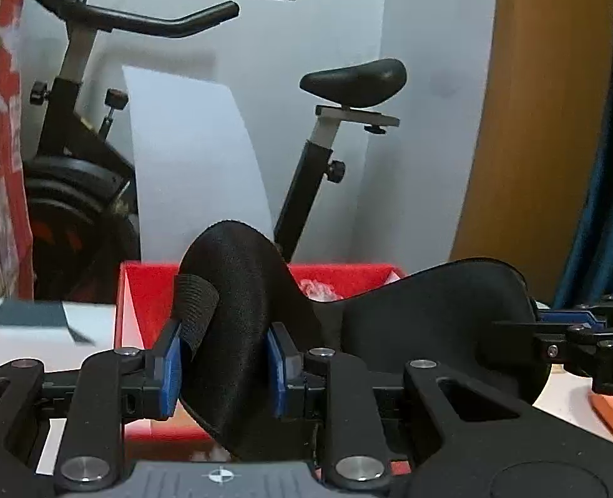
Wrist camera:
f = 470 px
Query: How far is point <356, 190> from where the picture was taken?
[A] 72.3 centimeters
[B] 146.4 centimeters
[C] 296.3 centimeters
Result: B
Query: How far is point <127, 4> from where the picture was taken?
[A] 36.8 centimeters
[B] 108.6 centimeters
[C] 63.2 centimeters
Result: B
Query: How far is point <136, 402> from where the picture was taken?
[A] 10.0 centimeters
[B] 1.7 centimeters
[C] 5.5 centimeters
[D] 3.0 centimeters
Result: A
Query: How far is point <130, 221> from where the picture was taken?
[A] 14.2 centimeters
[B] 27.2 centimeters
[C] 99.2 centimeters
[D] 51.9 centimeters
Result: C
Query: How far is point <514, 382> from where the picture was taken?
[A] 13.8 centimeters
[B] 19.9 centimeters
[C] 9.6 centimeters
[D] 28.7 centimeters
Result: B
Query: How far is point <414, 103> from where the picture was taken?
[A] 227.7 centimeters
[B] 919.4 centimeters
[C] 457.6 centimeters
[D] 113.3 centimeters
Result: D
